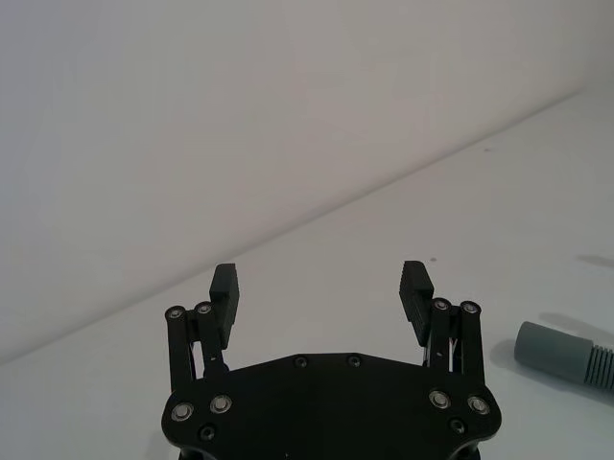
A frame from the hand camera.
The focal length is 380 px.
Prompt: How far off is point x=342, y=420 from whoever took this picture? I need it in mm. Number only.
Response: 91

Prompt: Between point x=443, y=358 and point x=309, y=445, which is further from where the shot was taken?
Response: point x=443, y=358

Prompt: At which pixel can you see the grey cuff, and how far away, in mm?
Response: x=561, y=352, 217 millimeters

